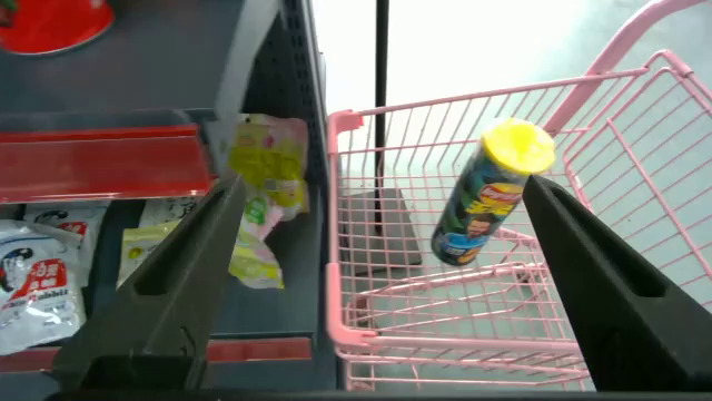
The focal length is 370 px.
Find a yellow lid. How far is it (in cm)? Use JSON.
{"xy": [518, 145], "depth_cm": 31.4}
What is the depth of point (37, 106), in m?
0.159
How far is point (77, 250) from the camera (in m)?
0.535
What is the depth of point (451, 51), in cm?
179.2
